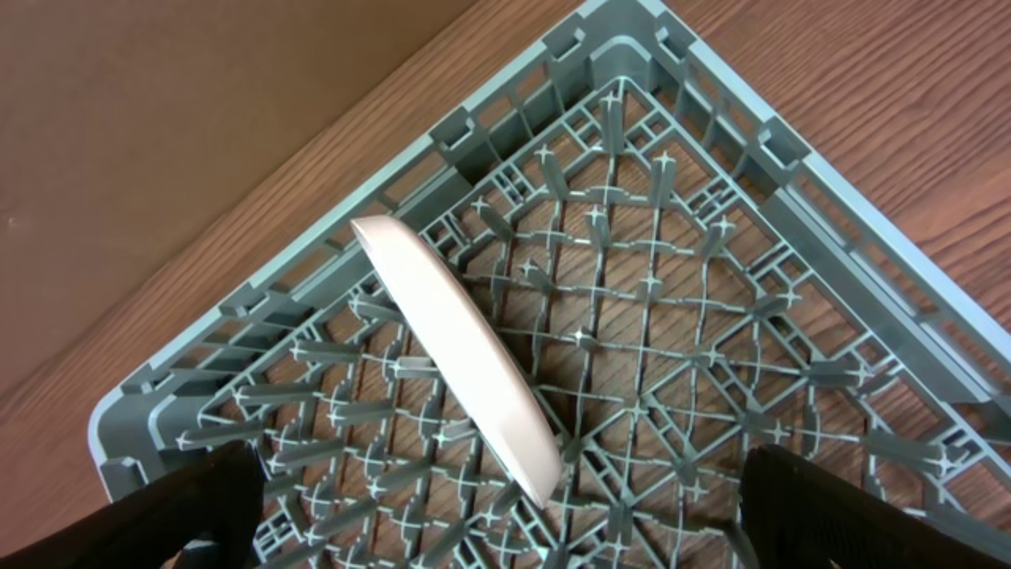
the pale pink plate width: 3 cm
